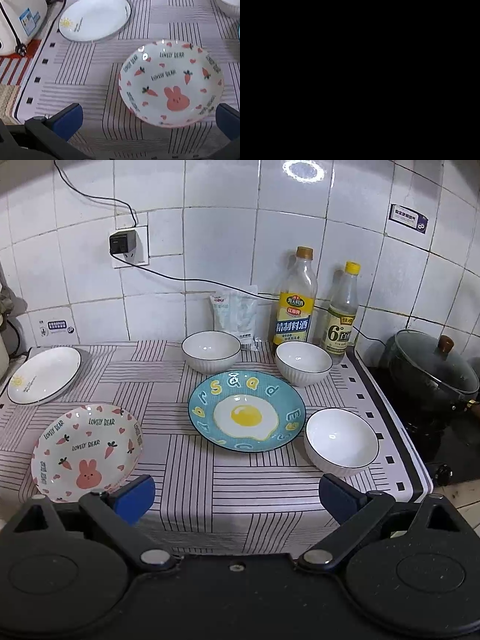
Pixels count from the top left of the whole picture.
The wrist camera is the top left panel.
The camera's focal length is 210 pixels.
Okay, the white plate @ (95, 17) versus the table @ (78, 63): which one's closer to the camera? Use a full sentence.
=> Comparing the white plate @ (95, 17) and the table @ (78, 63), the smaller distance from the camera belongs to the table.
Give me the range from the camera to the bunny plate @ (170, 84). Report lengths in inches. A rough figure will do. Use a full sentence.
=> The range from the camera to the bunny plate @ (170, 84) is 16 inches.
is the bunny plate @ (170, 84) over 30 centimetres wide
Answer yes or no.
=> No
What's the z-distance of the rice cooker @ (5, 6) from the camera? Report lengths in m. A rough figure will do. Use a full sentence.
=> Seen from the camera, the rice cooker @ (5, 6) lies at a depth of 0.38 metres.
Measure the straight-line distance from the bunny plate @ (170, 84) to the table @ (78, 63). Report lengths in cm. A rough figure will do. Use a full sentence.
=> The table @ (78, 63) lies at a distance from the bunny plate @ (170, 84) of about 21 centimetres.
